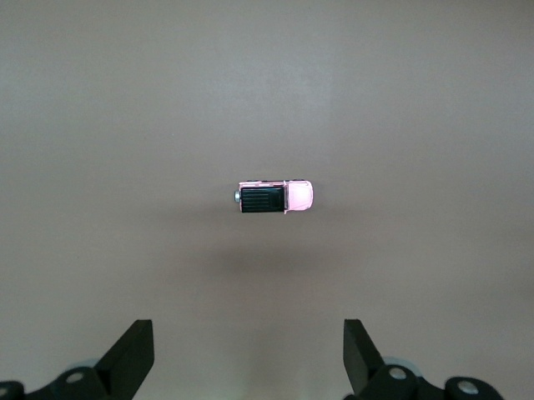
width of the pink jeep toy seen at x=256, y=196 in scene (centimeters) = 5.0
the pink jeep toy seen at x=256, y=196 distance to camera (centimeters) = 53.0
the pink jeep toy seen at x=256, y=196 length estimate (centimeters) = 13.1
